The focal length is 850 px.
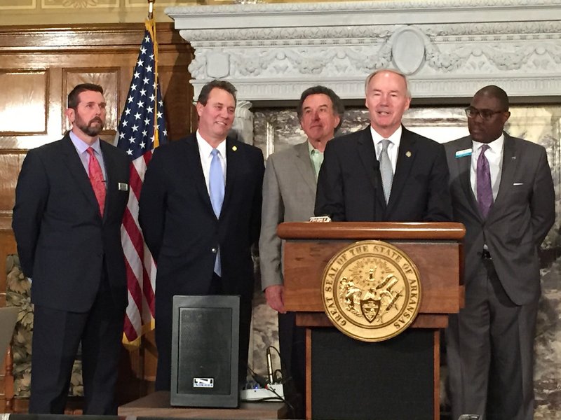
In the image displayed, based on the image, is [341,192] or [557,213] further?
[557,213]

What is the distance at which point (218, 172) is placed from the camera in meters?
3.98

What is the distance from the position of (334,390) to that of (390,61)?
2633mm

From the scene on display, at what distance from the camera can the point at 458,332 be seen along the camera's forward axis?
4098mm

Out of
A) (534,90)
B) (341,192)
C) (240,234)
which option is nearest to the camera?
(341,192)

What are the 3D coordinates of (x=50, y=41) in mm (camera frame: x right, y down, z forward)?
(-1460, -1069, 5387)

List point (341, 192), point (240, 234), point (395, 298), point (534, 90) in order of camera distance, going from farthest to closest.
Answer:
point (534, 90)
point (240, 234)
point (341, 192)
point (395, 298)

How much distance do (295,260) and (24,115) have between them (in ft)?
11.1

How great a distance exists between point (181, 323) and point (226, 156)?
4.02 ft

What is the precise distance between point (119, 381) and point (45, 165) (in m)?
1.80

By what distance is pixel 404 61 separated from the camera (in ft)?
15.6

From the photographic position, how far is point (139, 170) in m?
4.76

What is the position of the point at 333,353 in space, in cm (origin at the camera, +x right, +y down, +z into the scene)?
(16, 44, 262)

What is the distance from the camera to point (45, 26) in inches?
212

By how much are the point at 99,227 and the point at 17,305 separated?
1.22 meters

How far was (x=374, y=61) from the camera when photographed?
4828 mm

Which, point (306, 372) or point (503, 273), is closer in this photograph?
point (306, 372)

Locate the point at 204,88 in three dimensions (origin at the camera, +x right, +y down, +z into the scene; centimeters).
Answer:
(-36, -57, 402)

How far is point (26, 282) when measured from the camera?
5008 mm

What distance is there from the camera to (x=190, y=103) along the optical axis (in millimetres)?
5297

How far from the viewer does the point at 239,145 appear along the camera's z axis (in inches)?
161

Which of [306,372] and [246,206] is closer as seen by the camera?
[306,372]

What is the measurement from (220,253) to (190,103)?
66.8 inches
